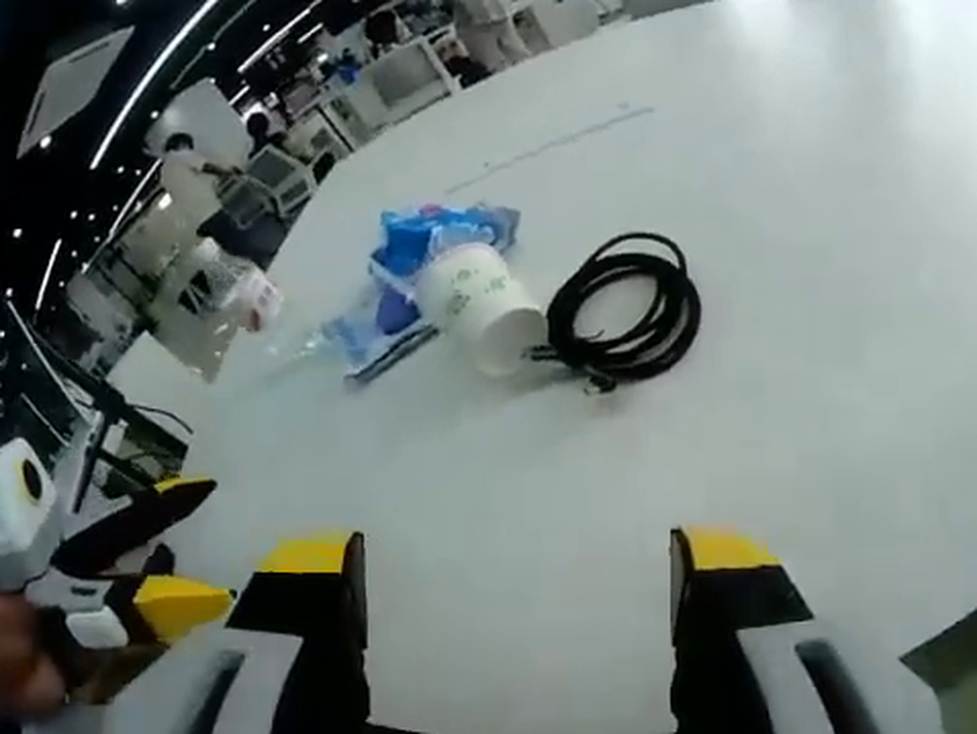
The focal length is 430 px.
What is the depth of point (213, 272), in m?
0.36
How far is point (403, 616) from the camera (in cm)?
21.6
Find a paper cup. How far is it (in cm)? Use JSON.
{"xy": [469, 293], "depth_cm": 27.5}
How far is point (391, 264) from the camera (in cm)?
41.9
